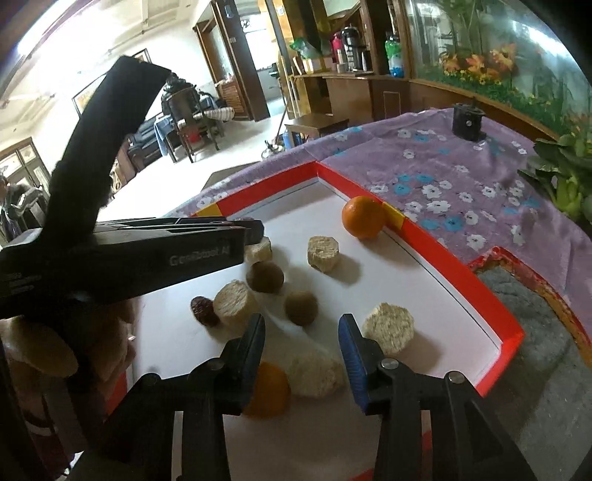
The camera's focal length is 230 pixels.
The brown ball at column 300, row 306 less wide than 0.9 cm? no
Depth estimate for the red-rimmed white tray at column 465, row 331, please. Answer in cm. 11.6 cm
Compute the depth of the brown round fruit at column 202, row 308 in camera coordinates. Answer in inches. 6.0 in
